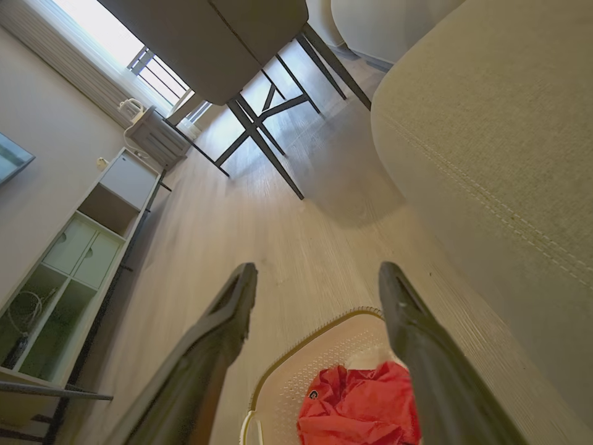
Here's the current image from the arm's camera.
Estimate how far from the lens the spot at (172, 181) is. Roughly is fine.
3.2 meters
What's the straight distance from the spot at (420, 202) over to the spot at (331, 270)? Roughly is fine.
0.5 meters
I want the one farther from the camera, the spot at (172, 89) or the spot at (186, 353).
the spot at (172, 89)
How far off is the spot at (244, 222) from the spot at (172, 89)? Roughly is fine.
2.7 meters
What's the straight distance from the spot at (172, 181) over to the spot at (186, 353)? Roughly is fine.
3.4 meters
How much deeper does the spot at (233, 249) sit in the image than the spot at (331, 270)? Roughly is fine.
0.5 meters
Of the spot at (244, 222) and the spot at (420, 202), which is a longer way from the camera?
the spot at (244, 222)
